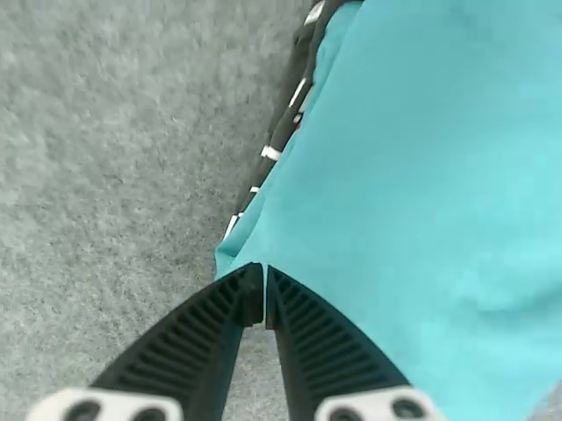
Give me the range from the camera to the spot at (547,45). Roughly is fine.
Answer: Around 5 in.
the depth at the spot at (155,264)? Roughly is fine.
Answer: Around 9 in.
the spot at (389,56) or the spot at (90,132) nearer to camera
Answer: The spot at (389,56).
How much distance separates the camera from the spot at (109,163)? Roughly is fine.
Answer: Around 8 in.
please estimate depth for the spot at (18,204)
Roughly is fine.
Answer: Around 8 in.
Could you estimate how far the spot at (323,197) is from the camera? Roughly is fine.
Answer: Around 6 in.
